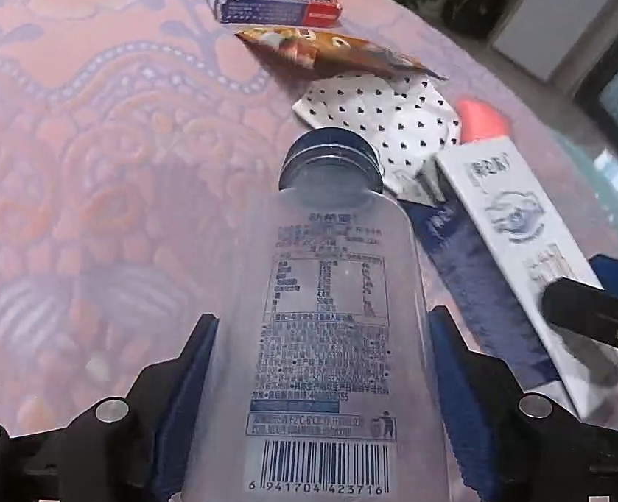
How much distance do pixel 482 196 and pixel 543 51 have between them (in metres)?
2.750

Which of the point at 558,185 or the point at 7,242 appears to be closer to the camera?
the point at 7,242

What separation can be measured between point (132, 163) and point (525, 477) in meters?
0.168

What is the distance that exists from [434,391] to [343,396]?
0.023 metres

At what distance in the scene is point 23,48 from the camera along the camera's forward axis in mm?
178

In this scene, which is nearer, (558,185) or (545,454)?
(545,454)

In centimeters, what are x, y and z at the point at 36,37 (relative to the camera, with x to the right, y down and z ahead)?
(-14.3, -10.7, 18.5)

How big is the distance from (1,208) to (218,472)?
124mm

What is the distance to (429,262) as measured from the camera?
7.86 inches

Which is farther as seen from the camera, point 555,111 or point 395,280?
point 555,111

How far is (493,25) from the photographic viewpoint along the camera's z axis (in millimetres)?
2354

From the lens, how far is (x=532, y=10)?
212.6 cm

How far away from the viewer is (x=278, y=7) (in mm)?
251

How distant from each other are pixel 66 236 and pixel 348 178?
10.1 centimetres

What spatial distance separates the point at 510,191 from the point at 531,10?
8.693ft

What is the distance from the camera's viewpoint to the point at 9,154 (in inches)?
5.88

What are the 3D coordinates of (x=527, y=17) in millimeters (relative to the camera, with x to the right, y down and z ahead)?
(1276, -1342, 2166)

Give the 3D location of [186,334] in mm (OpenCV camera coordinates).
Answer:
(-40, 28, 144)

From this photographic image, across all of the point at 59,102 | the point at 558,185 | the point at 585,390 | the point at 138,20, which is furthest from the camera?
the point at 558,185

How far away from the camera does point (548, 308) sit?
15.4cm

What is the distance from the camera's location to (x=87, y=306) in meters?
0.135

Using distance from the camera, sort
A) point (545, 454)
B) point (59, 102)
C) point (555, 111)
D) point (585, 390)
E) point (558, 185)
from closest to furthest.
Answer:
point (545, 454) → point (585, 390) → point (59, 102) → point (558, 185) → point (555, 111)

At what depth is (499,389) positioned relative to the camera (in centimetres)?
8.3
